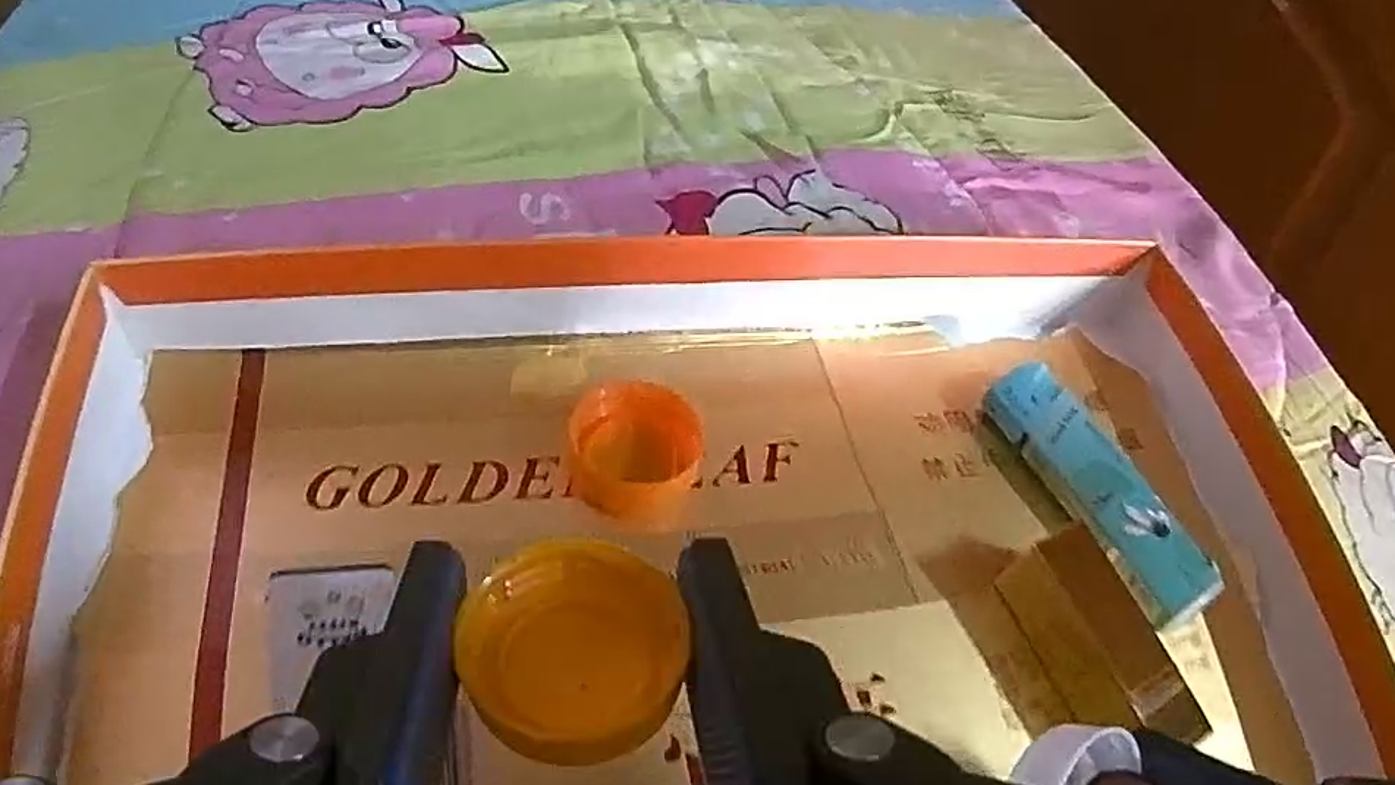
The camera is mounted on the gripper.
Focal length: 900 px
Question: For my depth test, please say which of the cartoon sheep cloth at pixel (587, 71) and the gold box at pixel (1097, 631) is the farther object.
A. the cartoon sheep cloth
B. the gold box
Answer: A. the cartoon sheep cloth

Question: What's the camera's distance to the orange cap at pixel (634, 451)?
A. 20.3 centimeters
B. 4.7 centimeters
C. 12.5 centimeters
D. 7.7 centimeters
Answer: A. 20.3 centimeters

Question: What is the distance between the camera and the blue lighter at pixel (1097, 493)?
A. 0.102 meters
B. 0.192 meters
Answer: B. 0.192 meters

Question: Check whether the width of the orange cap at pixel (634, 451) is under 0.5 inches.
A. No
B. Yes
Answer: A. No

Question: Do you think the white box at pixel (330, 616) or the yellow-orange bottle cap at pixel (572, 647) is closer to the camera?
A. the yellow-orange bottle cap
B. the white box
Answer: A. the yellow-orange bottle cap

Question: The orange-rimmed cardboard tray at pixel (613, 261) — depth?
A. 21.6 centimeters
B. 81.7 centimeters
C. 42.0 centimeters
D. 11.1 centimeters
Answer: A. 21.6 centimeters

